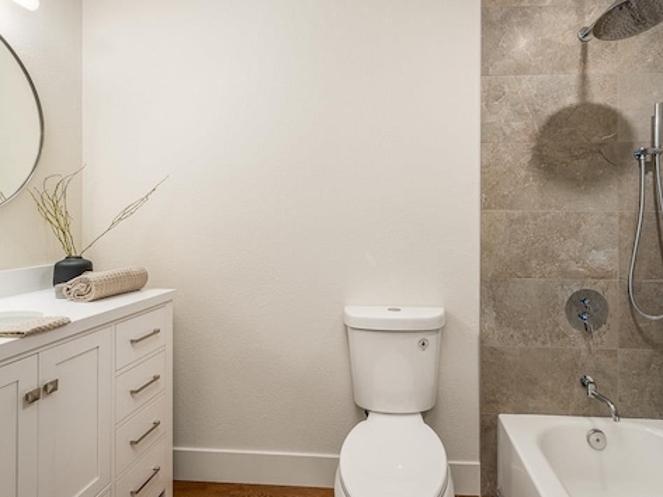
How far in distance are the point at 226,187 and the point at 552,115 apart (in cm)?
144

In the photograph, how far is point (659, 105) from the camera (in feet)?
4.89

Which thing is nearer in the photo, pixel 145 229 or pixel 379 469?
pixel 379 469

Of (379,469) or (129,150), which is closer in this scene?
(379,469)

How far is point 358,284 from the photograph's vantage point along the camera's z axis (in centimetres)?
184

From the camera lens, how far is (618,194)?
1.62m

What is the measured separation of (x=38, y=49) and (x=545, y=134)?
2114 mm

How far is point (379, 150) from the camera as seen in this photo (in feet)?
5.87

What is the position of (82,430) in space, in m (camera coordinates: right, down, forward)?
(-0.72, 0.53, 1.32)

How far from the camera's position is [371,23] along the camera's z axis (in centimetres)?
176

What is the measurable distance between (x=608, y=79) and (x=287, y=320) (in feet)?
5.63

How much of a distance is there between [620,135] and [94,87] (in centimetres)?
232

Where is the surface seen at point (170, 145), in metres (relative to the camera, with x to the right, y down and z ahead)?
(-0.72, -0.47, 1.94)

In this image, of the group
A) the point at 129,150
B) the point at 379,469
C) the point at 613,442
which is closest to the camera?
the point at 379,469

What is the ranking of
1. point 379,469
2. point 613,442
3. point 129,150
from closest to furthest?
point 379,469 → point 613,442 → point 129,150

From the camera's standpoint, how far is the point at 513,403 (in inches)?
68.6

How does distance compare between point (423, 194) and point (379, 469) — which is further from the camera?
point (423, 194)

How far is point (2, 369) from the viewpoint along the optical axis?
107cm

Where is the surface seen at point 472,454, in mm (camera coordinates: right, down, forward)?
(618, 891, 1789)

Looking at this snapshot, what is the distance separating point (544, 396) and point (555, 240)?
2.18 feet

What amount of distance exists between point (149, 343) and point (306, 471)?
894 mm

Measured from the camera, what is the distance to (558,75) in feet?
5.37

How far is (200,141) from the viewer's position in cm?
192
